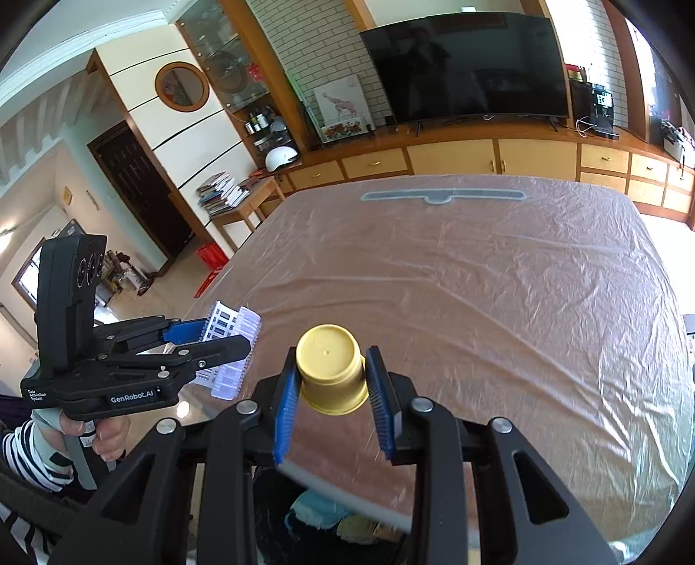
- Point to a small yellow cup.
- (332, 370)
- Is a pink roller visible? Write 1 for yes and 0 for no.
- 0
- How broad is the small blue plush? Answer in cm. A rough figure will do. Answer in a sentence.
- I can't answer that: there isn't a small blue plush in the photo.
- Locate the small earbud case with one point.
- This photo doesn't show any small earbud case.
